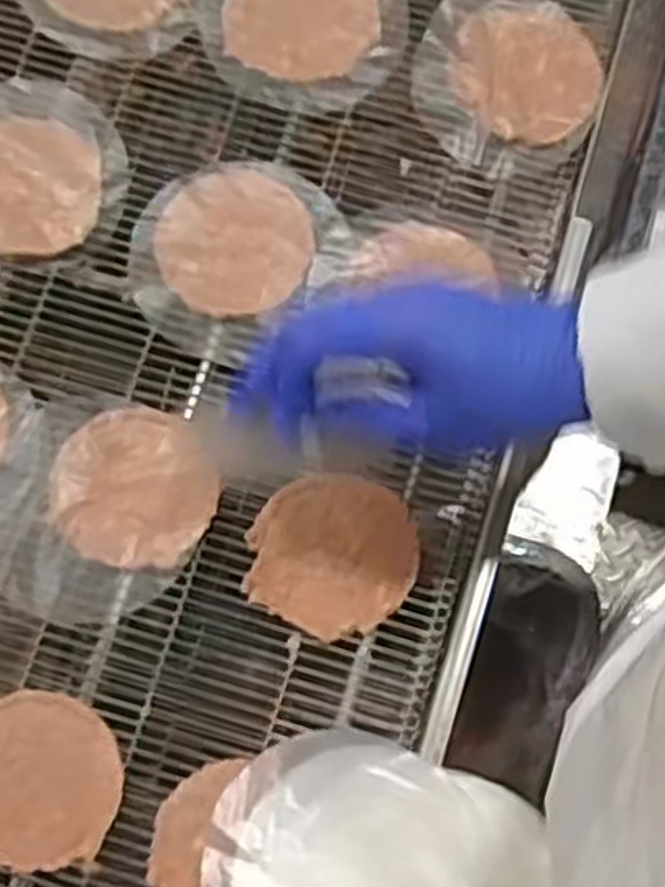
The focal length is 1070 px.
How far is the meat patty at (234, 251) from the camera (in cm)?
59.3
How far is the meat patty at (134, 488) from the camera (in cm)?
56.3
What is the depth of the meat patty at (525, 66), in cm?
61.5
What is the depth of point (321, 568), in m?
0.552
